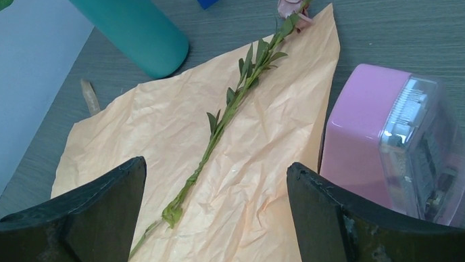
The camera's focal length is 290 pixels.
(1) depth from camera for the paper at (228, 254)
In millimetres, please. Format: JSON
Solution: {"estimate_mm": 337}
(2) Is it a move to the right to line the TCP up with the green leafy stem at (251, 70)? Format: JSON
Solution: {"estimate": true}
(3) Which side of the fingers is the paper at (228, 254) on, and how far over? In millimetres, please. Format: JSON Count right as positive.
Solution: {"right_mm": 11}
(4) lateral delta fingertips to the vase at (118, 9)
In millimetres, please. Format: JSON Positive means right.
Solution: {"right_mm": -143}
